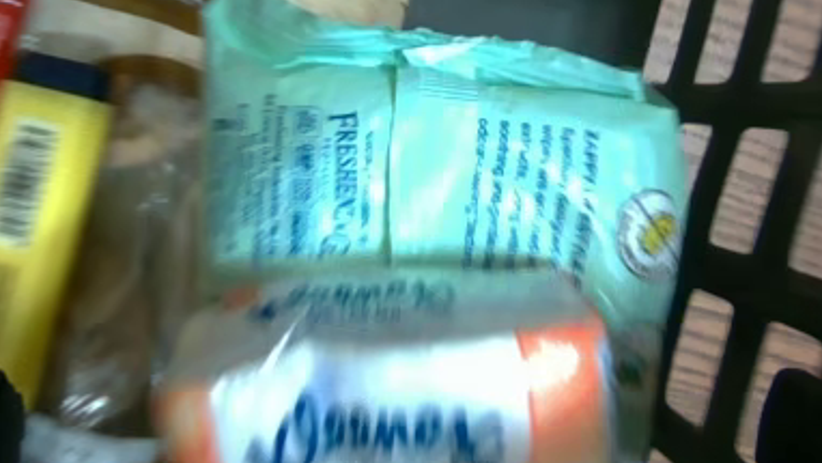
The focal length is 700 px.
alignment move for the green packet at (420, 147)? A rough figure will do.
Approximately 1 centimetre right and 3 centimetres up.
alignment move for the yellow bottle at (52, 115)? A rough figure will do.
Approximately 8 centimetres left and 1 centimetre up.
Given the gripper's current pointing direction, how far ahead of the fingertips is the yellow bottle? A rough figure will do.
The yellow bottle: 8 centimetres.
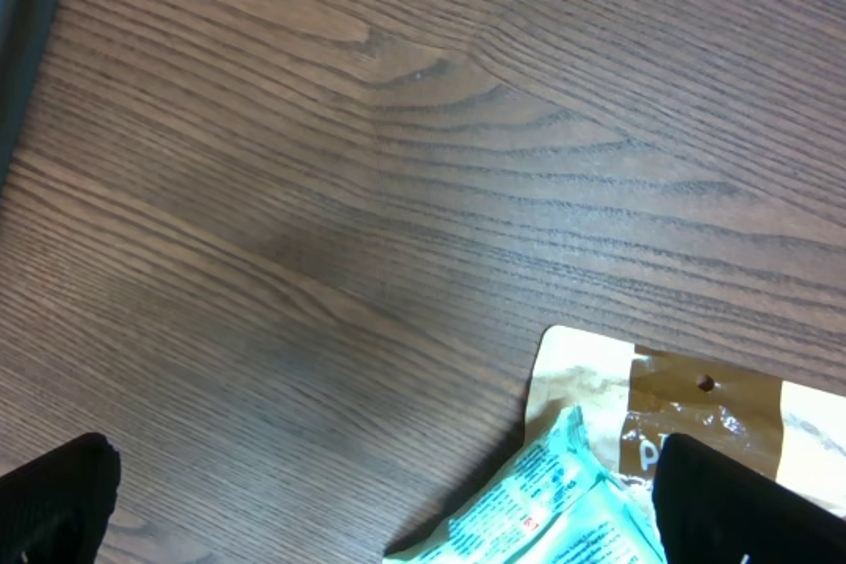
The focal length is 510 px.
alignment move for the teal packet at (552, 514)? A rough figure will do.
Approximately 8 centimetres right and 12 centimetres down.
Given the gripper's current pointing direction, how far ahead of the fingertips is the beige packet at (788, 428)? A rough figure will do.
The beige packet at (788, 428): 11 centimetres.
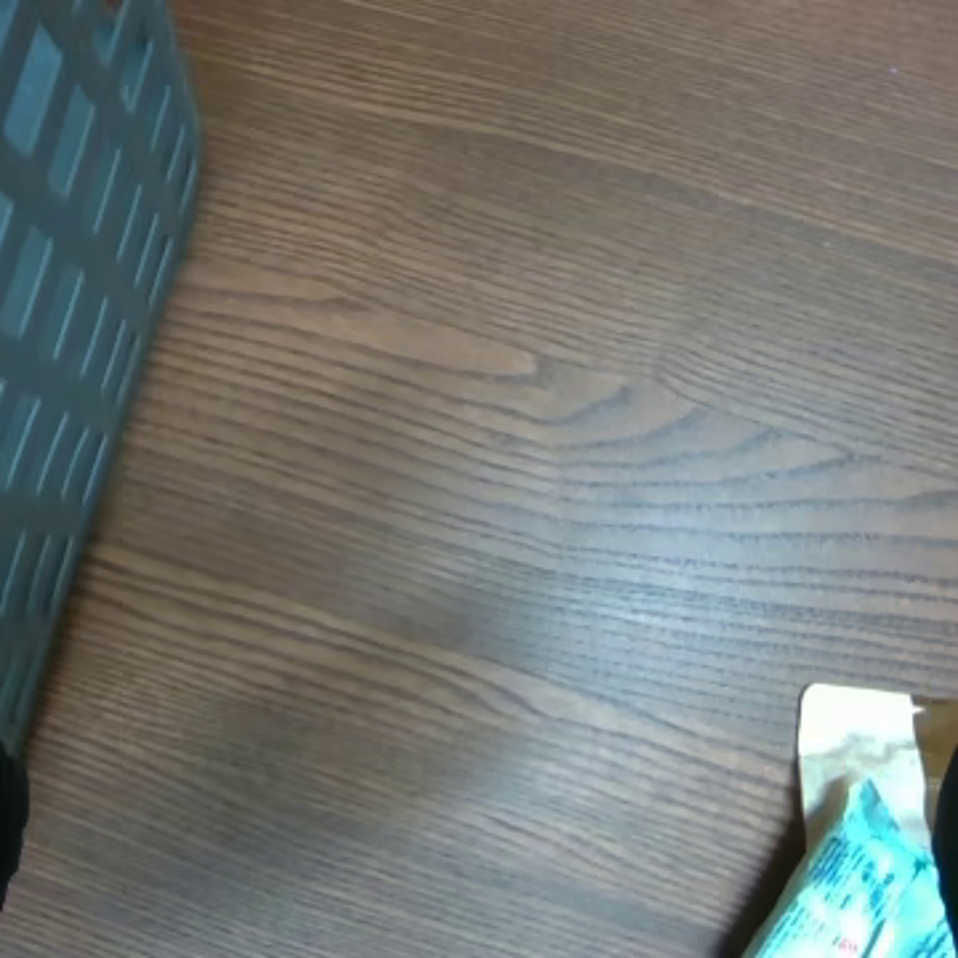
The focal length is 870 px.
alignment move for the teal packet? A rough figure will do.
Approximately 14 centimetres right and 19 centimetres down.
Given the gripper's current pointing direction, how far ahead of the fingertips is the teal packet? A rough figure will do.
The teal packet: 13 centimetres.
